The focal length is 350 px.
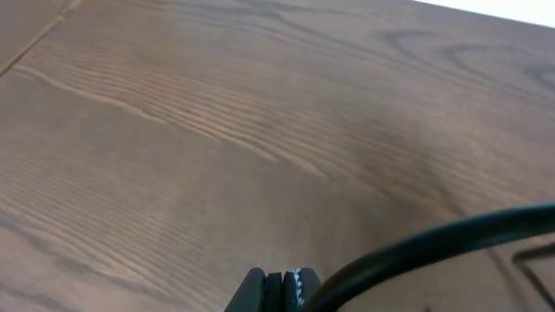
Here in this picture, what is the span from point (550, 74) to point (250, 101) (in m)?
0.398

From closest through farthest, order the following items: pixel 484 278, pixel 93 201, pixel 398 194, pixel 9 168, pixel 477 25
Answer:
pixel 484 278, pixel 398 194, pixel 93 201, pixel 9 168, pixel 477 25

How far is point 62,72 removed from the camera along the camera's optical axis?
1.713 ft

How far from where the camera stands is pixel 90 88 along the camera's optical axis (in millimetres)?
501

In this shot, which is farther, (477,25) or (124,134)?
(477,25)

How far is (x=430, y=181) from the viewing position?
1.269 ft

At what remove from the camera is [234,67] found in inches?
19.73

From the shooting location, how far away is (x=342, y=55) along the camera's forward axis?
497 millimetres

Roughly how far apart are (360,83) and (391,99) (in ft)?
0.155

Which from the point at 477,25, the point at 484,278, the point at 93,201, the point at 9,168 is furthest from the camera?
the point at 477,25

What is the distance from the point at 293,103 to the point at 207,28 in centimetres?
20.5

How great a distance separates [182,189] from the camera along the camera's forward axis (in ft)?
1.328

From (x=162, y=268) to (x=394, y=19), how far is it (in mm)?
470

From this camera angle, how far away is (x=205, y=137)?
0.440 meters

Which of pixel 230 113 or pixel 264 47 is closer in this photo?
pixel 230 113

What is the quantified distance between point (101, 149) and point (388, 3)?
47.2 centimetres

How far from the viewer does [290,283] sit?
85mm

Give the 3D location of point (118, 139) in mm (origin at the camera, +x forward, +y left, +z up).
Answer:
(448, 204, 20)

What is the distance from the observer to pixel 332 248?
1.167ft

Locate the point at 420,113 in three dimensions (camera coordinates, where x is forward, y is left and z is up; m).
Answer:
(0.436, -0.180, 0.054)

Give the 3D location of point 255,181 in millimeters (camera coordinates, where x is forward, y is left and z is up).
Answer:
(403, 25, -30)

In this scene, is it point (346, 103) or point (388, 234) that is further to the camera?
point (346, 103)

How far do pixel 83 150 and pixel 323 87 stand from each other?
0.321 metres
